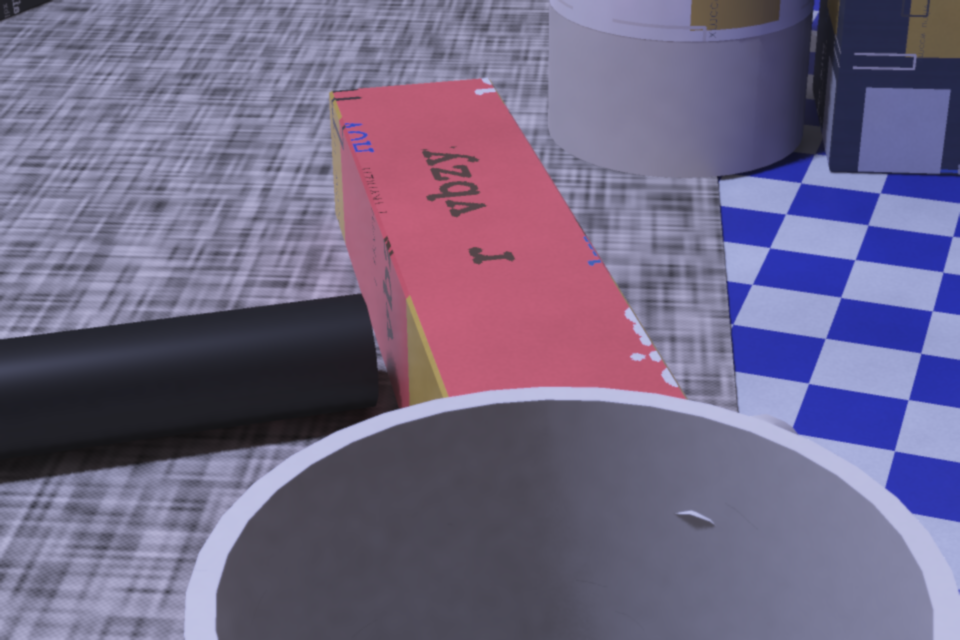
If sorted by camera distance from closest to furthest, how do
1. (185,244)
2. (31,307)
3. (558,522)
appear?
(558,522)
(31,307)
(185,244)

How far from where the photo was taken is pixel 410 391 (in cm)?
35.3

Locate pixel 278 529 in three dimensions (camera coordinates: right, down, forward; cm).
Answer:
(-2.2, 2.3, 19.0)

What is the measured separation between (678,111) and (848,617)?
0.296m

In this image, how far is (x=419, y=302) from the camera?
0.341 m

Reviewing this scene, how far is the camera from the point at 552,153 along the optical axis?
1.641 ft

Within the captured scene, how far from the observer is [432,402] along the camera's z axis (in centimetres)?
20.3

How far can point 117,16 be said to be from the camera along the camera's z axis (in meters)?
0.615

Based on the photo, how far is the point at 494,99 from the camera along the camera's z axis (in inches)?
17.29

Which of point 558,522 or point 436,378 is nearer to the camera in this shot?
point 558,522

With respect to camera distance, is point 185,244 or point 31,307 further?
point 185,244

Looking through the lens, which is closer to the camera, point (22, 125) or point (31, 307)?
point (31, 307)

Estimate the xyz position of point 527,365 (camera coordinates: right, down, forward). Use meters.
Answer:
(0.009, 0.008, 0.319)

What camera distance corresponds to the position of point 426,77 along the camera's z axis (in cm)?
55.7

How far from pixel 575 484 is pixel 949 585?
0.052 meters

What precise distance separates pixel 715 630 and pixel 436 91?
255 millimetres

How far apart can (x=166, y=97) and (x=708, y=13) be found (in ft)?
0.592

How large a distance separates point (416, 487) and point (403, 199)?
187 mm

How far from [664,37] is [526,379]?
179mm

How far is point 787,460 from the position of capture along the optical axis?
195mm

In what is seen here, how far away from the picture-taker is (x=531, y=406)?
20.4cm

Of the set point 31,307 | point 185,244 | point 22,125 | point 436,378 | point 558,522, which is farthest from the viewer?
point 22,125

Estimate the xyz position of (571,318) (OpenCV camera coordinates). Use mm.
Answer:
(18, 0, 335)
